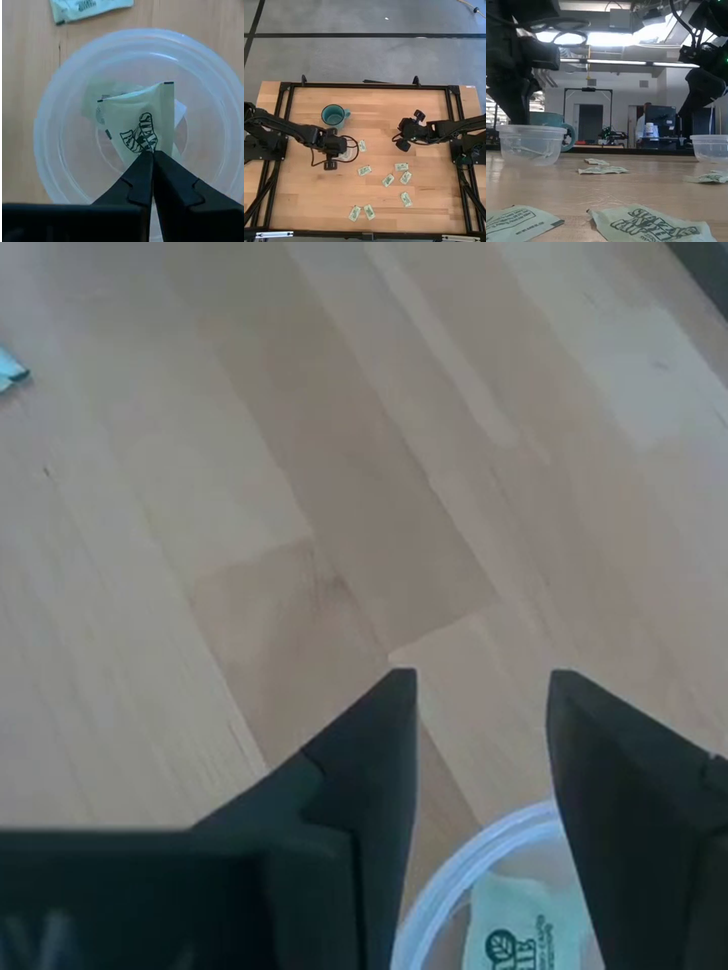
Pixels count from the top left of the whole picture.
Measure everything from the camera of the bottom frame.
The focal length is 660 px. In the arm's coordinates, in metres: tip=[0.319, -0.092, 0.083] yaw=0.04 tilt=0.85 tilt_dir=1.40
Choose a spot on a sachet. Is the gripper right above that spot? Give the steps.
Sachet: at (512, 939)
Where the gripper would land: (382, 809)
Gap right in the picture ≈ 0.039 m
Gap up in the picture ≈ -0.033 m
Picture right, in the arm's axes = (cos(yaw), sin(yaw)) = (cos(0.04), sin(0.04)) = (0.999, 0.040)
Picture up, in the arm's axes = (-sin(yaw), cos(yaw)) = (-0.040, 0.999)
Move = gap right * picture right + gap up * picture up = 0.039 * (0.999, 0.040) + (-0.033) * (-0.040, 0.999) = (0.040, -0.031) m
Goal = tip + move = (0.319, -0.092) + (0.040, -0.031) = (0.359, -0.123) m
Distance to move = sqrt(0.040^2 + (-0.031)^2) = 0.051 m
Lined up (within 0.02 m)? 0.051 >= 0.02, so no
